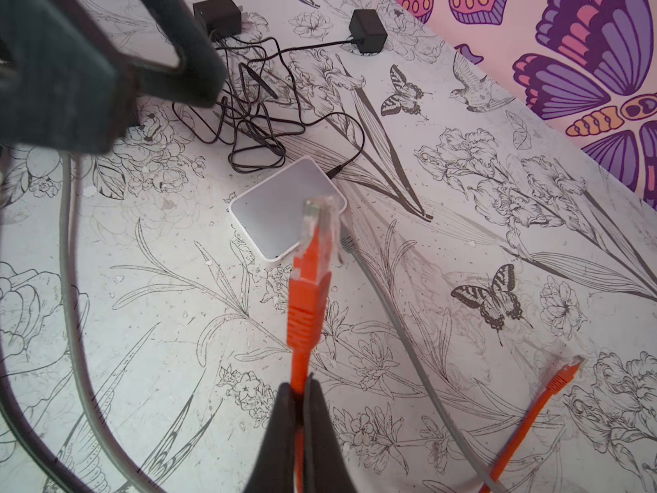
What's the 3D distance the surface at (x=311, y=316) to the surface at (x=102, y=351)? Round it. Roughly 22 centimetres.
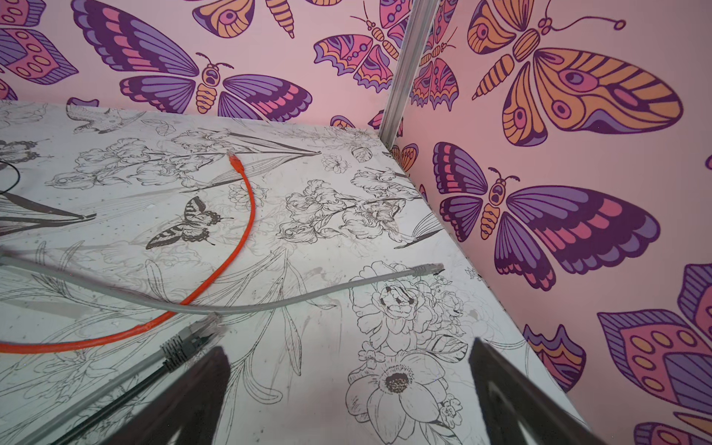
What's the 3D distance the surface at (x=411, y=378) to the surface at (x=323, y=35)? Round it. Roughly 55 centimetres.
